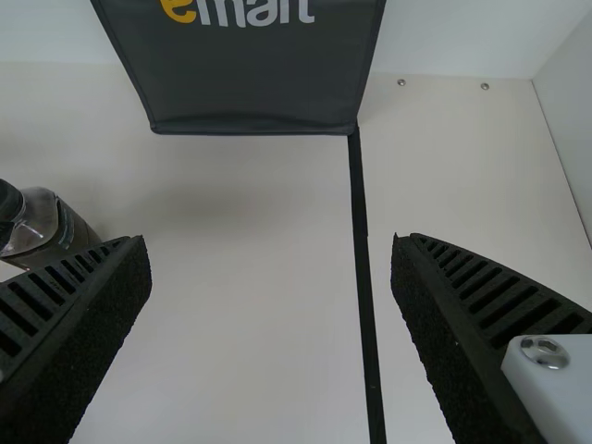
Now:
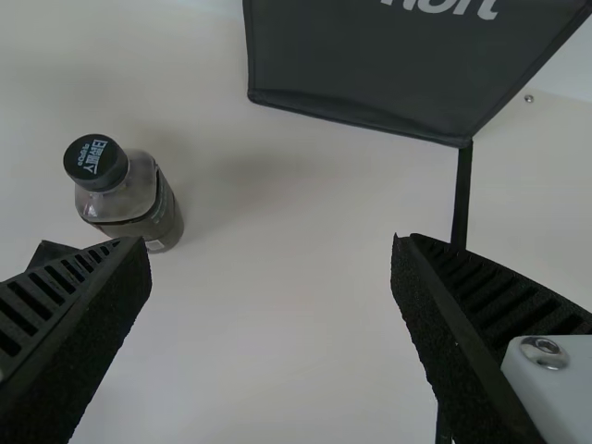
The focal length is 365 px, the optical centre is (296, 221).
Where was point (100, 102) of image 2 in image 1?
[16, 160]
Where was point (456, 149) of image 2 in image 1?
[345, 136]
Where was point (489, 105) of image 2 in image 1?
[353, 93]
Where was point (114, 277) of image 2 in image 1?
on the gripper
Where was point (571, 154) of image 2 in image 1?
[447, 122]
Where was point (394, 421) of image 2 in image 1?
[324, 384]
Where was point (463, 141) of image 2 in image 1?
[349, 128]
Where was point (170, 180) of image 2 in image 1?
[90, 216]
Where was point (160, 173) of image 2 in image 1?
[62, 204]
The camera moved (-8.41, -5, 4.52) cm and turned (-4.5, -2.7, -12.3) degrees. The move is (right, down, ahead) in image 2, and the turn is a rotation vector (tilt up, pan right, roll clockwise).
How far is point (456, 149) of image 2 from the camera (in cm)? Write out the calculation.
Same point in image 1: (345, 136)
Lens distortion: small
Corrected for the turn = (345, 136) rotated by (4.5, 2.7, 12.3) degrees = (384, 119)
Disparity in x = 384 - 456 = -72 px
Pixels from centre = 384 - 296 = 88 px
Depth = (focal length * move right - pixels from centre * move ahead) / disparity = (365 * (-8.41) - 88 * 4.52) / (-72) = (-3069.65 - 397.76) / (-72) = -3467.41 / (-72) = 48.2 cm
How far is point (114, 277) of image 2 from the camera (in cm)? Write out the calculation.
Same point in image 1: it moves with the camera, so can't triangulate
Depth ~ 9.3 cm
